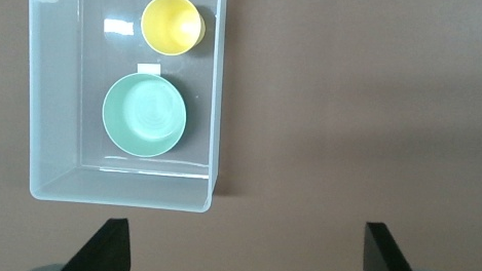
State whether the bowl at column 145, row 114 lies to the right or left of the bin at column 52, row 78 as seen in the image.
right
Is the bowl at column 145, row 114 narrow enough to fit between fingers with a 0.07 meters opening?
no
